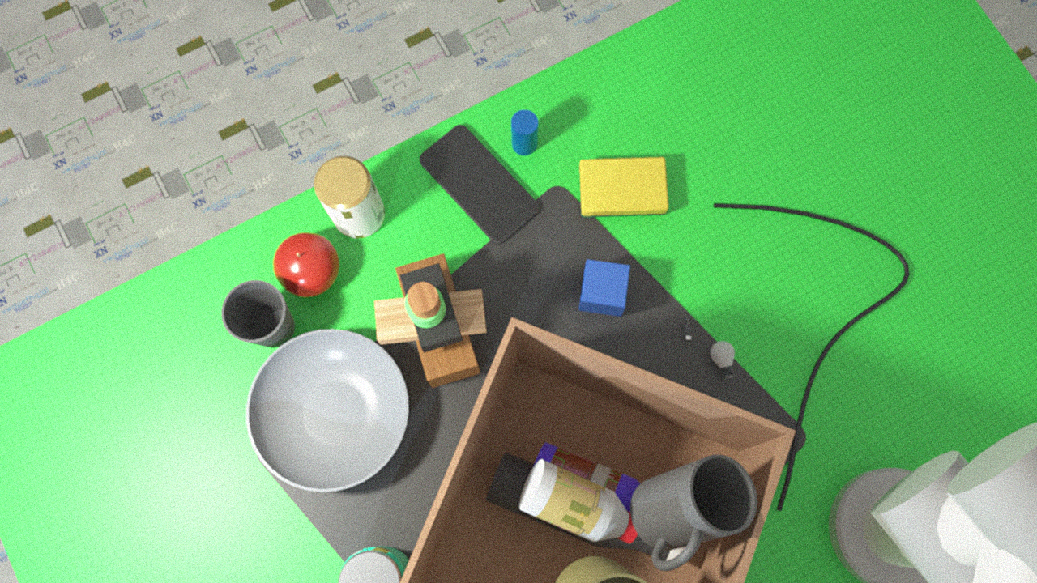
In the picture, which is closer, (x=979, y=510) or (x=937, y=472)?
(x=979, y=510)

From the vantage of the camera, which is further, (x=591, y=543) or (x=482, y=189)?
(x=482, y=189)

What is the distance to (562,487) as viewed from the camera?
38.06 inches

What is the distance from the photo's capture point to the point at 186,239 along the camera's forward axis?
200.7cm

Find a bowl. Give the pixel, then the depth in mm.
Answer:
[326,410], 1167 mm

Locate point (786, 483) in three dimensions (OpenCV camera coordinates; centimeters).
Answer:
(31.7, 22.8, 114.2)

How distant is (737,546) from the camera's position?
962 millimetres

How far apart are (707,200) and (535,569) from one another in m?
0.505

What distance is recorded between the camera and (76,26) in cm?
212.5

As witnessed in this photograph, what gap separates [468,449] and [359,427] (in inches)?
8.54

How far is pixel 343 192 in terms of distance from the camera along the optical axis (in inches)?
43.72

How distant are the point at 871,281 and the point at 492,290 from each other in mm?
474

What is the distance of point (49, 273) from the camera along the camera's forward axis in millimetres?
1992

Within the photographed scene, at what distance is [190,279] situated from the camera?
1213 millimetres

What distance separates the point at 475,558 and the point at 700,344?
1.224 ft

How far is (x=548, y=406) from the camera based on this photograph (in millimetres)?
1167

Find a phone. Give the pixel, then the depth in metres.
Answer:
(479, 184), 1.230 metres

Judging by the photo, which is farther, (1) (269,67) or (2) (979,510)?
(1) (269,67)

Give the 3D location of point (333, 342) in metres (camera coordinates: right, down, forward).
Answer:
(-0.223, 0.062, 1.162)
